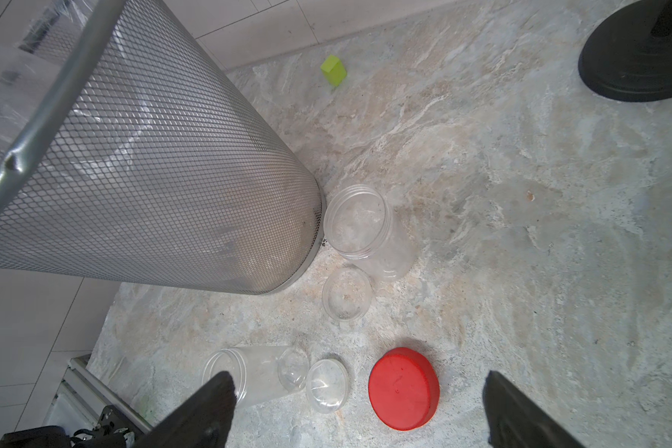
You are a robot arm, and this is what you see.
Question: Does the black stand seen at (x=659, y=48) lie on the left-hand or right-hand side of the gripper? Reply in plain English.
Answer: From what I can see, right.

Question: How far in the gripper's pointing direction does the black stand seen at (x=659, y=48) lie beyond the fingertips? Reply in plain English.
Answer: The black stand seen at (x=659, y=48) is 0.246 m ahead.

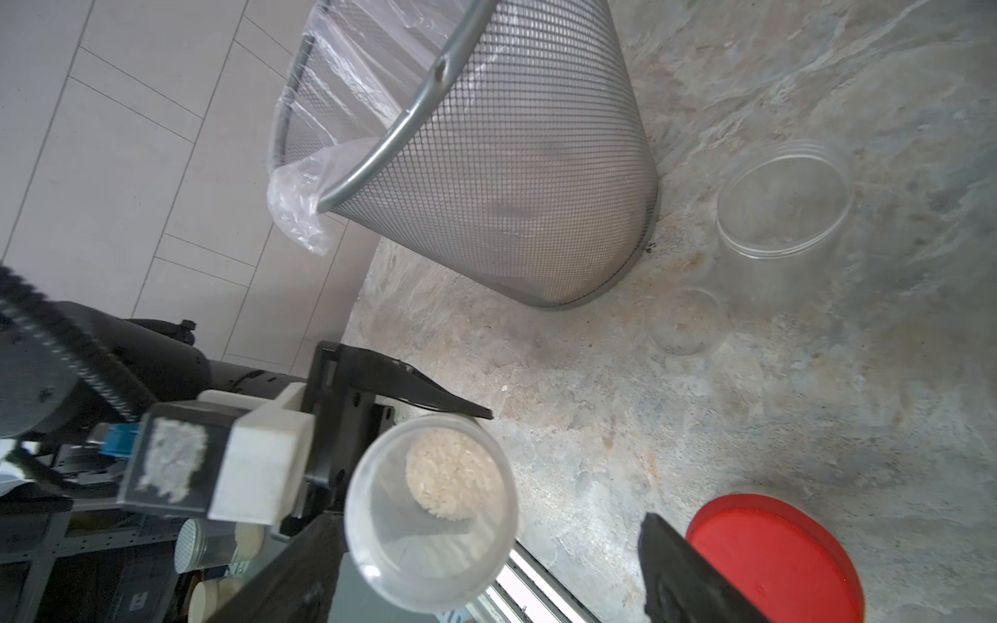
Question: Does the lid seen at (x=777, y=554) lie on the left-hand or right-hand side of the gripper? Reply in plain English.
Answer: From what I can see, right.

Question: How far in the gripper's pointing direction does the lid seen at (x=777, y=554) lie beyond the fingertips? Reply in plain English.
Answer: The lid seen at (x=777, y=554) is 0.041 m ahead.

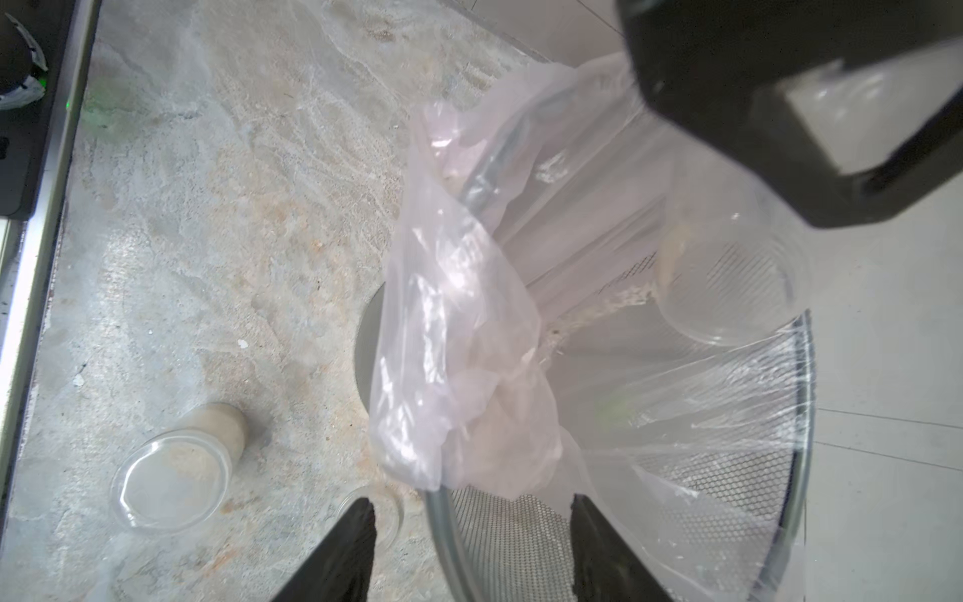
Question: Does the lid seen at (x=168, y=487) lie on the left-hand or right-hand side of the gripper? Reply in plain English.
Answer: From what I can see, left.

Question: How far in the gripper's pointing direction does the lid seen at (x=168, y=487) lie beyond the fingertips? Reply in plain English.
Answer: The lid seen at (x=168, y=487) is 0.074 m ahead.

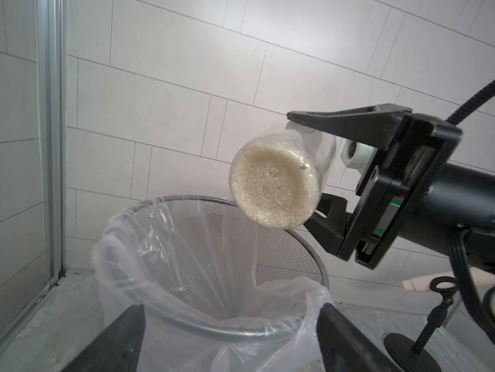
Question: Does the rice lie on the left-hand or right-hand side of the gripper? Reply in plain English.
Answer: From what I can see, right.

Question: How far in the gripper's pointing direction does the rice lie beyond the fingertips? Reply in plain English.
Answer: The rice is 0.064 m ahead.

